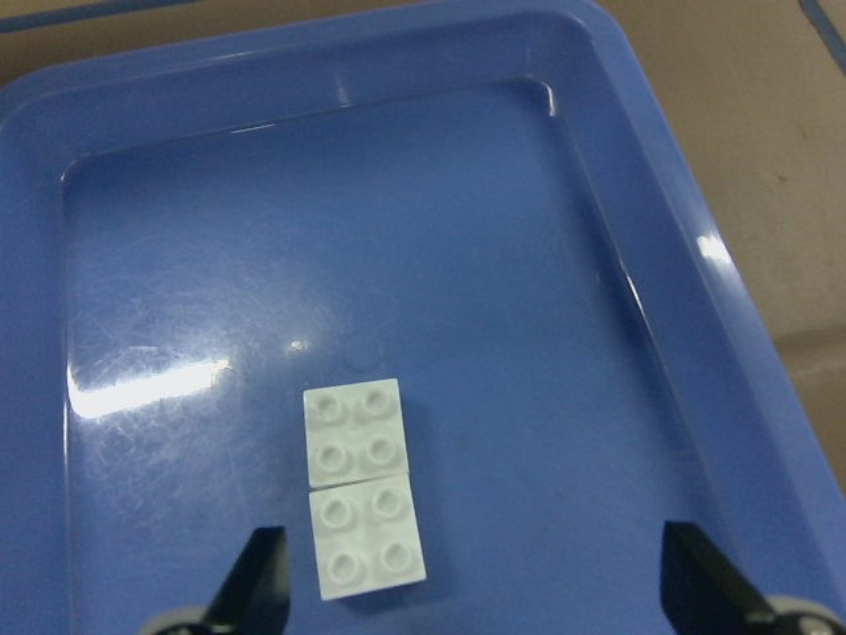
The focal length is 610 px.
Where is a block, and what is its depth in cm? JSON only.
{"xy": [368, 549], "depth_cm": 19.0}
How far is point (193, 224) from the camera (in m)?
0.254
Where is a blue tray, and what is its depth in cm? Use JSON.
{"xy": [439, 197], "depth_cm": 25.9}
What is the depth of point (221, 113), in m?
0.266
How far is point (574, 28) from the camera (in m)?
0.259
